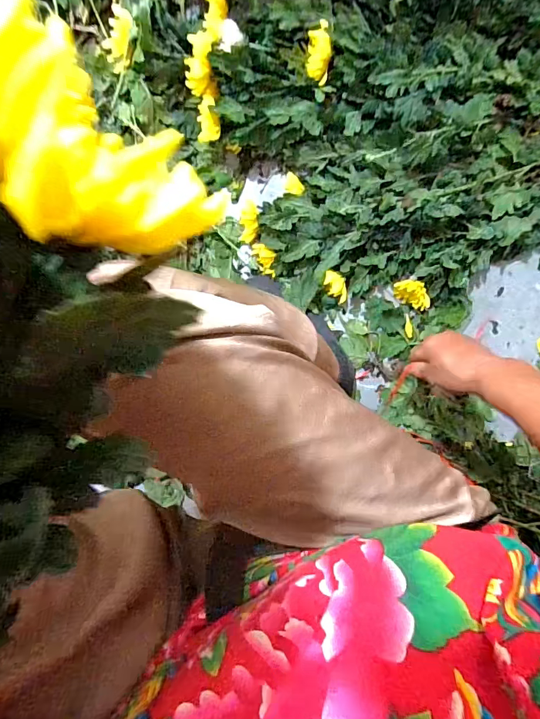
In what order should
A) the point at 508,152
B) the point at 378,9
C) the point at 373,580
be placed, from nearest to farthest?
the point at 373,580
the point at 378,9
the point at 508,152

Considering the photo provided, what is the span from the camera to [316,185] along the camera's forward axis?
688mm

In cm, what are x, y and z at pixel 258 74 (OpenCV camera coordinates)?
(-1.7, -41.9, 60.9)

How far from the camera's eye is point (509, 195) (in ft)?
2.309

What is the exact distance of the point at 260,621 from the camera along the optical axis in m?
0.223

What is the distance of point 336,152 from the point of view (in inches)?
26.70

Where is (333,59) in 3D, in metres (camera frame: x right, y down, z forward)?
(0.093, -0.443, 0.613)

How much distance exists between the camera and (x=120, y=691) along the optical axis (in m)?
0.285

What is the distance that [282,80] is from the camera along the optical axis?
0.619 meters

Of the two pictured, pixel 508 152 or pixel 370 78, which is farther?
pixel 508 152

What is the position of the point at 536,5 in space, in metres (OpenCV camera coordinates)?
(0.412, -0.547, 0.641)

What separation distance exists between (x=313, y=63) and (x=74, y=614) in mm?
728

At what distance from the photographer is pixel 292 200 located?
0.681m

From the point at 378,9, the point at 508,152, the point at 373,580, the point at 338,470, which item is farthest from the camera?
the point at 508,152

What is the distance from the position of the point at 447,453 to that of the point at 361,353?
226 millimetres

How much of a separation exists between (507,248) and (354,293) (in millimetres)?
298

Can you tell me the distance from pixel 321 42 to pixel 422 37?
165mm

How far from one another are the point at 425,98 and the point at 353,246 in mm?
257

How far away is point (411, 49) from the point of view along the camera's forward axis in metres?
0.628

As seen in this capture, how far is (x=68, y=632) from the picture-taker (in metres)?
0.269

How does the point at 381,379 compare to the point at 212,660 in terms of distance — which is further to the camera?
the point at 381,379

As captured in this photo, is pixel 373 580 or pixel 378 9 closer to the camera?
pixel 373 580

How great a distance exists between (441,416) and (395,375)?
10.8cm
